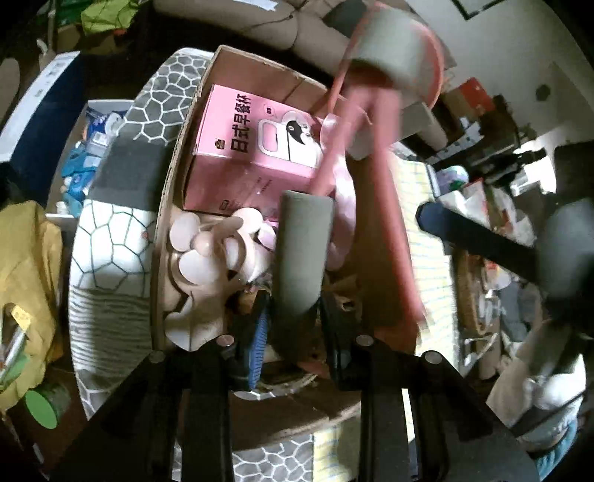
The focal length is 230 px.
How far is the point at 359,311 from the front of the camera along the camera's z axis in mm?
220

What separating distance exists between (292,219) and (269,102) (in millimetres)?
183

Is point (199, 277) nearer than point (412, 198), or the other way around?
point (199, 277)

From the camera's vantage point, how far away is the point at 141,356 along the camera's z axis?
0.174 meters

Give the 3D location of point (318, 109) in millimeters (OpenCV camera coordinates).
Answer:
(28, -152, 240)

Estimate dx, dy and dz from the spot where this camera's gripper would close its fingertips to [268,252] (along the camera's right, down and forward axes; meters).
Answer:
(-0.028, -0.021, 0.111)

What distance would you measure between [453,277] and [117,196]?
0.846 meters

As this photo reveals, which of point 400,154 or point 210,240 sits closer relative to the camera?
point 210,240

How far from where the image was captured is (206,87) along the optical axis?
0.185 metres

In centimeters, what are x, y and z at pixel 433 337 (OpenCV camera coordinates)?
(34.5, 24.7, 46.1)

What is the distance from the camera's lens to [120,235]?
0.643 feet

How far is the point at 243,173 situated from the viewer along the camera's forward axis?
0.188 m

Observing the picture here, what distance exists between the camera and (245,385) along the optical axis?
0.208 feet

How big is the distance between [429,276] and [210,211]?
527mm

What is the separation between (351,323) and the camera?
3.62 inches

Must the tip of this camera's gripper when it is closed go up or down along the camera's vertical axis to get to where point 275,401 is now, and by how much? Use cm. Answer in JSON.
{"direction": "down", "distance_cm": 8.8}

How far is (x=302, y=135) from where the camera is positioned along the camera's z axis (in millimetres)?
218

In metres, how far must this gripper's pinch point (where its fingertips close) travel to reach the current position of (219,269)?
0.086

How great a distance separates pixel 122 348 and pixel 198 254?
139 mm

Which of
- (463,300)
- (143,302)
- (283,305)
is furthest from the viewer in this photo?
(463,300)

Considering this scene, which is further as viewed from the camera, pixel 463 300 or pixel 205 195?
pixel 463 300

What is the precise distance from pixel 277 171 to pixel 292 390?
188mm

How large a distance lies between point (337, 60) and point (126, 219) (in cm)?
100.0

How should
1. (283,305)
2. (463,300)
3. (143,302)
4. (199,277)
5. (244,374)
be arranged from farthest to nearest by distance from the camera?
1. (463,300)
2. (143,302)
3. (199,277)
4. (283,305)
5. (244,374)

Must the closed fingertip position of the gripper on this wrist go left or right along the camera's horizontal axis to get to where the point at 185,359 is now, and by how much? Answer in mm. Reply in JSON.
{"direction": "left", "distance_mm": 39}

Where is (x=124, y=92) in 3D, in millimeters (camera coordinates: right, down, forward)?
(-724, -623, 618)

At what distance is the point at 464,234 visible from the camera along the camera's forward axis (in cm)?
9.6
